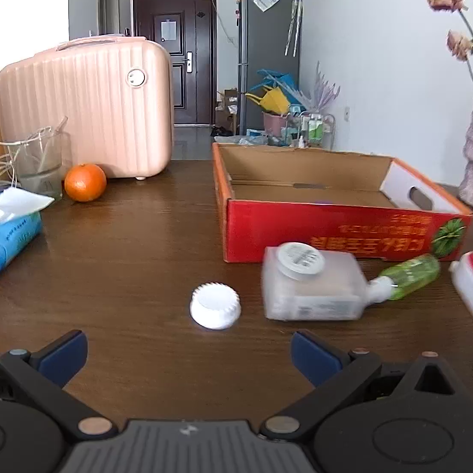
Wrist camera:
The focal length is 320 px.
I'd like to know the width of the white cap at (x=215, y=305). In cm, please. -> 4.2 centimeters
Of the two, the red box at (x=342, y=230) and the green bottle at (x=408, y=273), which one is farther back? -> the red box
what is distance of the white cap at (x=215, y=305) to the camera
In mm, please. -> 257 millimeters
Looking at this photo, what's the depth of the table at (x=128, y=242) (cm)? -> 36.7 centimeters
